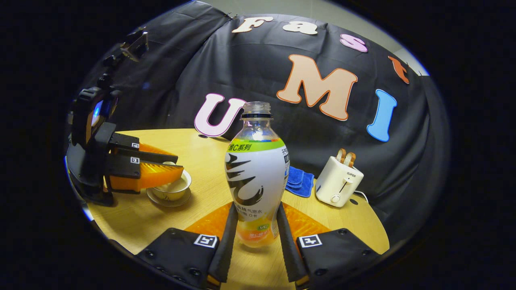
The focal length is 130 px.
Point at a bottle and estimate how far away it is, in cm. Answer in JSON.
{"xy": [256, 160], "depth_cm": 9.5}
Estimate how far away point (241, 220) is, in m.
0.116
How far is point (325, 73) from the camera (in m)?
0.519
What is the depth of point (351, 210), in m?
0.367
